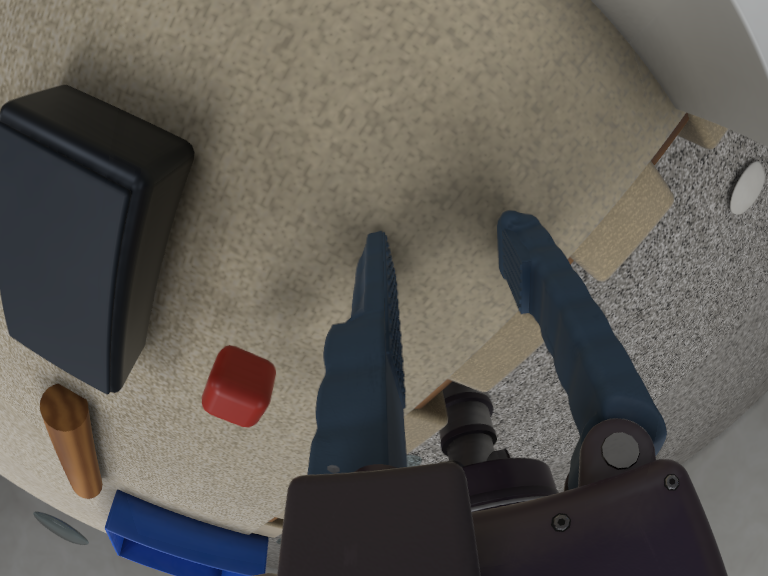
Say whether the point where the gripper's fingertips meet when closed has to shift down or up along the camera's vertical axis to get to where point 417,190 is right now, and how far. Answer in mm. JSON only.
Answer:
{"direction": "up", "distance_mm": 34}

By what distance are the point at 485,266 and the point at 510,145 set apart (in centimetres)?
7.5

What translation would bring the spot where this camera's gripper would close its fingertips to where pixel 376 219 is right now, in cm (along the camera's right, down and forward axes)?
(-0.9, -2.0, -0.7)

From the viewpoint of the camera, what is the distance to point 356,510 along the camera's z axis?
51mm

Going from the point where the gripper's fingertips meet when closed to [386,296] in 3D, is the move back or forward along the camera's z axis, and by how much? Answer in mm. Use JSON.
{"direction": "back", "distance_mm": 57}

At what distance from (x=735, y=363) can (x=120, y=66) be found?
3.199 m

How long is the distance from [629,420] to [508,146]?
14.4 centimetres

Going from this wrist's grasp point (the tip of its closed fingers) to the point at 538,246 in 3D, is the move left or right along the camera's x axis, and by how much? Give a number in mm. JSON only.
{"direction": "right", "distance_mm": 65}

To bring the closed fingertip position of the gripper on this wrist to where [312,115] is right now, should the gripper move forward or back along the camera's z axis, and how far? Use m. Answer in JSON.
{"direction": "back", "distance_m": 0.042}

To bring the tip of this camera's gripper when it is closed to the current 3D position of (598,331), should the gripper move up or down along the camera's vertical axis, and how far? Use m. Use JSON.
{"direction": "down", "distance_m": 0.032}

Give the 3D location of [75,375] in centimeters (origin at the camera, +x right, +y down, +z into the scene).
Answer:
(-21.4, 6.1, 18.4)

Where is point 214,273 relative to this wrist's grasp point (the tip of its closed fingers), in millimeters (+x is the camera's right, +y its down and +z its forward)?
(-110, 8, 7)

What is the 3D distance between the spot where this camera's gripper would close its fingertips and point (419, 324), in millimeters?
59

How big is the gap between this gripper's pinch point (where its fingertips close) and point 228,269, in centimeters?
10.0

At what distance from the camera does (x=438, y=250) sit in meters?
0.209

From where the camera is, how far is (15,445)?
0.406 meters

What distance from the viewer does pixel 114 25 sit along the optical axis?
117 millimetres

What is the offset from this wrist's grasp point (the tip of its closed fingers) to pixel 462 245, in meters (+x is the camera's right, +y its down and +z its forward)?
(0.041, -0.007, 0.004)

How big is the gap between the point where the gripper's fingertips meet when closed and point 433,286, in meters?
0.037

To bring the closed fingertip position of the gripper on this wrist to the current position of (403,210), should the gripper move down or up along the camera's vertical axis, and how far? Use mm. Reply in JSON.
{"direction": "up", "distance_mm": 25}
